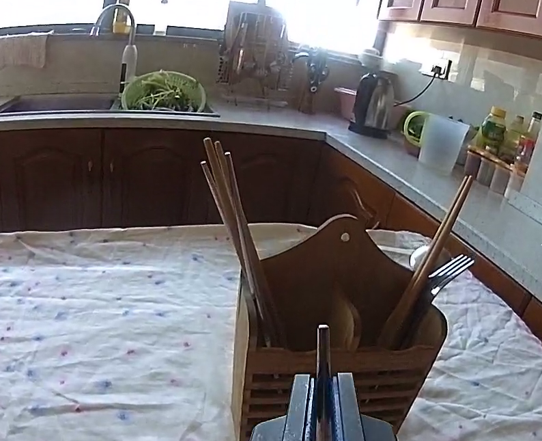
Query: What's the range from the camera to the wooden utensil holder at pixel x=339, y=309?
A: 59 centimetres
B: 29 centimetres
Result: B
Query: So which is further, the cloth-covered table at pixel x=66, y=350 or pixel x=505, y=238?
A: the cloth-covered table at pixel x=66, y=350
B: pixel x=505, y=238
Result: B
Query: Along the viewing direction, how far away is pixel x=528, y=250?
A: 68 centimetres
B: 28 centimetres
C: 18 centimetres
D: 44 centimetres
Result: A
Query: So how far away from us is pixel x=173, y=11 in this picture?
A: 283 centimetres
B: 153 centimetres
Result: B
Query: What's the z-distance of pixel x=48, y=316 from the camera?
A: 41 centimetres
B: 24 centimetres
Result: A
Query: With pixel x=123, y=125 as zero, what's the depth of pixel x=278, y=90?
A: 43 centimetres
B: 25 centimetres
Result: A
